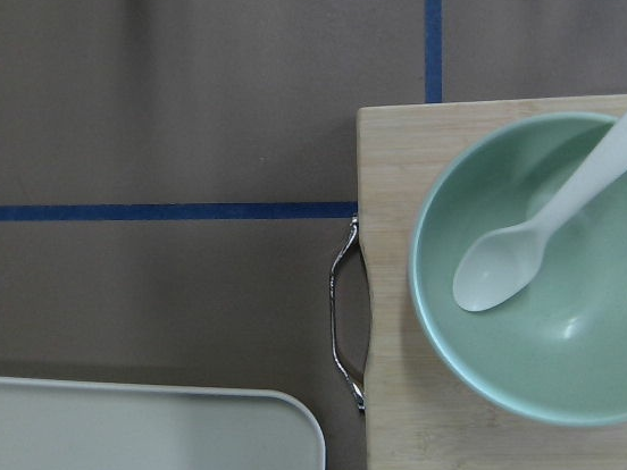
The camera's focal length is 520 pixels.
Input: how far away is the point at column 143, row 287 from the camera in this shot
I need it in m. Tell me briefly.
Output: The z-distance from the camera to the point at column 143, row 287 is 0.331 metres.
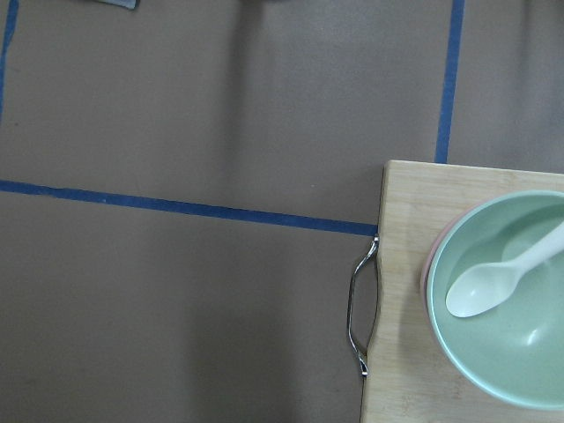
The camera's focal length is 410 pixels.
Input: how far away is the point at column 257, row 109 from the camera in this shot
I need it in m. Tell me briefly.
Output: The z-distance from the camera to the point at column 257, row 109 is 0.359 metres.
